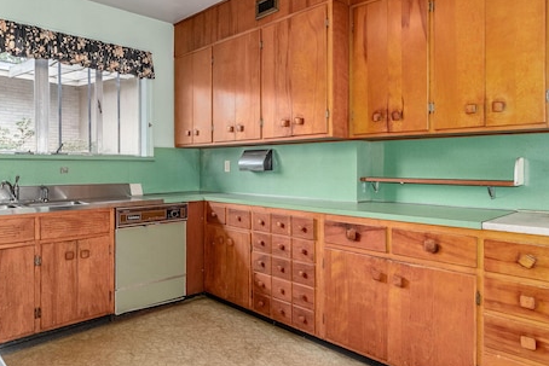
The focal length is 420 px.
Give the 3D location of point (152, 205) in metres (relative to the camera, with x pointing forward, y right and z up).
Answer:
(3.40, -0.99, -0.19)

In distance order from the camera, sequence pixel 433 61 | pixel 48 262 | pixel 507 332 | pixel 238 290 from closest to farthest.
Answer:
pixel 507 332
pixel 433 61
pixel 48 262
pixel 238 290

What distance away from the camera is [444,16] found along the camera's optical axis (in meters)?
2.39

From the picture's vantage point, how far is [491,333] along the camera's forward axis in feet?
6.64

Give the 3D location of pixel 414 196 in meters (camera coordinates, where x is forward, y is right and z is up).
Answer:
(2.93, 0.98, -0.09)

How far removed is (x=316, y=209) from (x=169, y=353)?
4.35 ft

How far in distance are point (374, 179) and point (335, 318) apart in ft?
3.25

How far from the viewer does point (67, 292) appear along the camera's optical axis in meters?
2.97

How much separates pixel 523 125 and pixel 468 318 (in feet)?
3.36

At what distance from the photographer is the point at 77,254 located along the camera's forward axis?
303 centimetres

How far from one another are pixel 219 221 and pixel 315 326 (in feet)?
4.06

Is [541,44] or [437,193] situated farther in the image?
[437,193]

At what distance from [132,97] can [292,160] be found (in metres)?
1.73

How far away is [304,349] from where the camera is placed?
2.78 meters

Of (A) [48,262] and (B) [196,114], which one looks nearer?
(A) [48,262]

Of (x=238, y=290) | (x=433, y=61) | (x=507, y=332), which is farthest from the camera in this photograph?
(x=238, y=290)

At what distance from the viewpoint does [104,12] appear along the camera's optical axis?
3.70 m

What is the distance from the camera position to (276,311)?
3090 mm

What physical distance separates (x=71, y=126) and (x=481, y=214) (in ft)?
10.7

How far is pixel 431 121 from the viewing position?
2.47m

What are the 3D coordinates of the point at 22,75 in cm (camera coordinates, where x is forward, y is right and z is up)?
(335, -204, 87)

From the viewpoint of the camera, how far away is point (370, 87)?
2.75m

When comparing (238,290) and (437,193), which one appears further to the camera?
(238,290)
